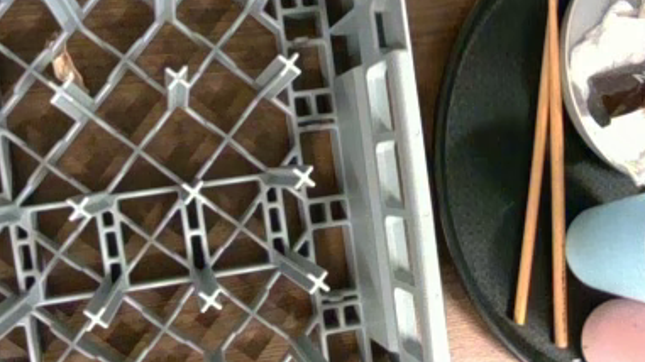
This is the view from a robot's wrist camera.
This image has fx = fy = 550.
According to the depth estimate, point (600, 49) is 16 inches from the camera.
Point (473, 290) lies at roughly 15 inches from the camera.
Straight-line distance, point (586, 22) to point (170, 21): 11 inches.
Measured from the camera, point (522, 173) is 16 inches away.
